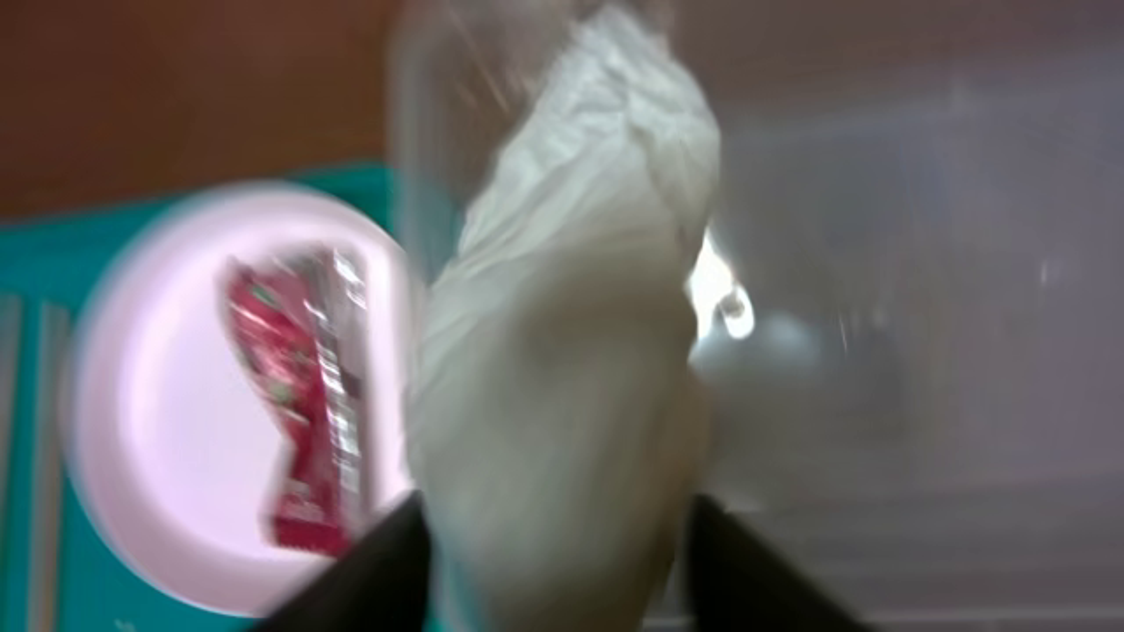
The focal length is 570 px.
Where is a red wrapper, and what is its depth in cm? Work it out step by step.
Location: (294, 299)
Edges: (295, 257), (295, 546)
Span in the image = 546 - 257 = 289 px
Physical span: about 12.9 cm
Distance = focal length * physical span / span in the image = 570 * 12.9 / 289 = 25.4 cm
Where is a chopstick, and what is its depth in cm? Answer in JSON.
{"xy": [53, 315], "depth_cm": 29.4}
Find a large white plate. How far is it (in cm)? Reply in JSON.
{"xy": [172, 438], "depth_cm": 26.9}
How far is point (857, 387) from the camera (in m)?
0.223
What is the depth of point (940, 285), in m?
0.222
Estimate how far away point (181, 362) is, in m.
0.271
